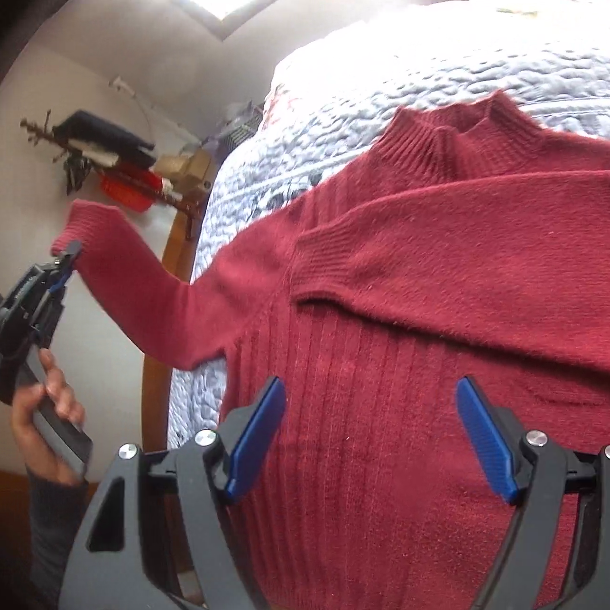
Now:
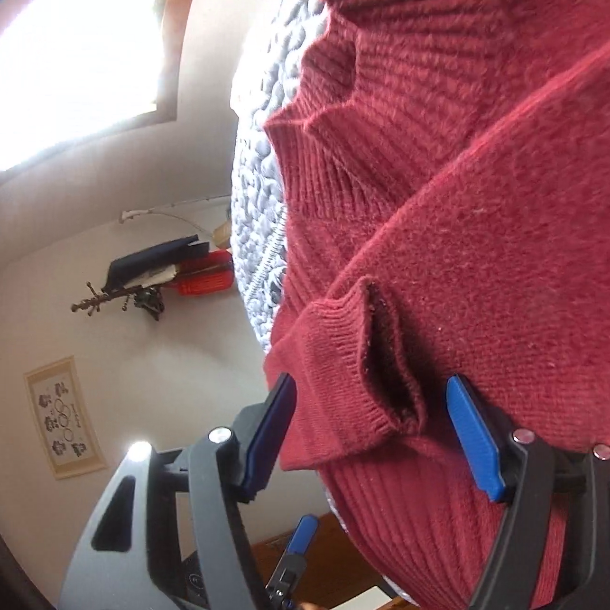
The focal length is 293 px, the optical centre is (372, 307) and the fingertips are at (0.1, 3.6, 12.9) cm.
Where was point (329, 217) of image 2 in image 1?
[402, 169]
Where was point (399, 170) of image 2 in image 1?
[465, 169]
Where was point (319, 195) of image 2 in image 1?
[404, 157]
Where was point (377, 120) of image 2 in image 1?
[468, 149]
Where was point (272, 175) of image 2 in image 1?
[360, 131]
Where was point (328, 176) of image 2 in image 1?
[419, 152]
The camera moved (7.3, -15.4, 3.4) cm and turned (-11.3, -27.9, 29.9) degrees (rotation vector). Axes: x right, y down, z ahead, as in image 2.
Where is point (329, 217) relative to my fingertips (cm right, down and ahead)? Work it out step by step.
Match in image 1: (402, 169)
Lens distortion: too large to triangulate
Estimated depth ≈ 17.2 cm
Right of the camera ≈ -2.6 cm
Down from the camera ≈ -5.6 cm
From the fingertips = (right, down, depth) - fingertips = (-2.6, -5.6, 17.2) - (0.1, 3.6, 12.9) = (-2.7, -9.2, 4.3) cm
Between the fingers? no
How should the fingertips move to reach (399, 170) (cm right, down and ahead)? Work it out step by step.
Match in image 1: (465, 169)
Lens distortion: too large to triangulate
Estimated depth ≈ 12.1 cm
Right of the camera ≈ 1.2 cm
Down from the camera ≈ -6.2 cm
From the fingertips = (right, down, depth) - fingertips = (1.2, -6.2, 12.1) - (0.1, 3.6, 12.9) = (1.1, -9.8, -0.8) cm
Between the fingers? no
